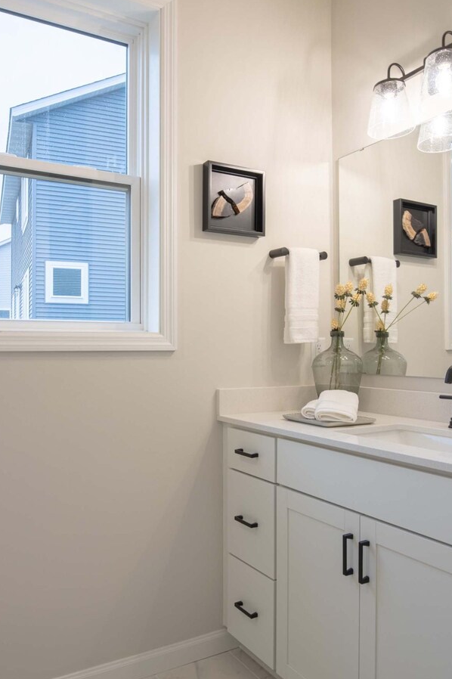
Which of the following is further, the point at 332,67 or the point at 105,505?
the point at 332,67

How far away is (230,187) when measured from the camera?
6.84ft

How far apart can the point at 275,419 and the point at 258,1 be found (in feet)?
5.35

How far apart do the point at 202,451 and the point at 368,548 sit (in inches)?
31.3

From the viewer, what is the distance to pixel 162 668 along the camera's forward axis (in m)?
1.94

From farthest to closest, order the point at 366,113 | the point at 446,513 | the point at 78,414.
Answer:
the point at 366,113 → the point at 78,414 → the point at 446,513

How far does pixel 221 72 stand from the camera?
211cm

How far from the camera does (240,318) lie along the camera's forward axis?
7.00 feet

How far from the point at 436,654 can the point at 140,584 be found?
105 cm

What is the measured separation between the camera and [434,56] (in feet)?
5.96

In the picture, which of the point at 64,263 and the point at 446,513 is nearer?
the point at 446,513

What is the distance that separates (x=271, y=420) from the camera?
1933mm

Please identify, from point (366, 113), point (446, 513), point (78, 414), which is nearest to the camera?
point (446, 513)

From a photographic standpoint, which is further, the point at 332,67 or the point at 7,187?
the point at 332,67

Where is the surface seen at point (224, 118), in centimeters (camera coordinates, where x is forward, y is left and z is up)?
(211, 0, 84)

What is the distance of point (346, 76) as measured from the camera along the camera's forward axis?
2315 millimetres

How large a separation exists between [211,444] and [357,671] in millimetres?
885

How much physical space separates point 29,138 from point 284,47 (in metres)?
1.09

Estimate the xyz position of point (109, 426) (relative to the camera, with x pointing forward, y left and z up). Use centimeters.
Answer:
(188, 39, -29)

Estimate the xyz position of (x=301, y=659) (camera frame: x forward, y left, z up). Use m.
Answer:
(1.63, -0.22, -0.94)

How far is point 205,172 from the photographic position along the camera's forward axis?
6.71 feet

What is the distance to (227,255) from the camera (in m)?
2.11

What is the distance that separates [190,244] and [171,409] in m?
0.60
